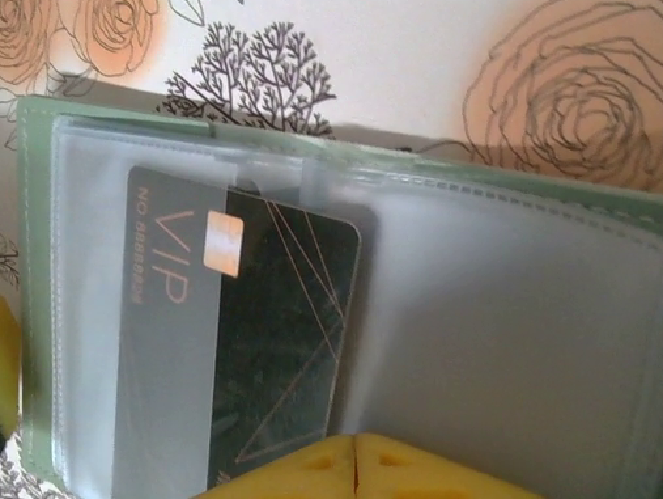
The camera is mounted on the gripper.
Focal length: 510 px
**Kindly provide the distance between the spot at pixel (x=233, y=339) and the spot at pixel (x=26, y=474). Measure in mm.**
roughly 113 mm

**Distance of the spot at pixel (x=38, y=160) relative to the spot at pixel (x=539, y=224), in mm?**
roughly 114 mm

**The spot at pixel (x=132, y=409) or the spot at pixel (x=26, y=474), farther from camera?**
the spot at pixel (x=26, y=474)

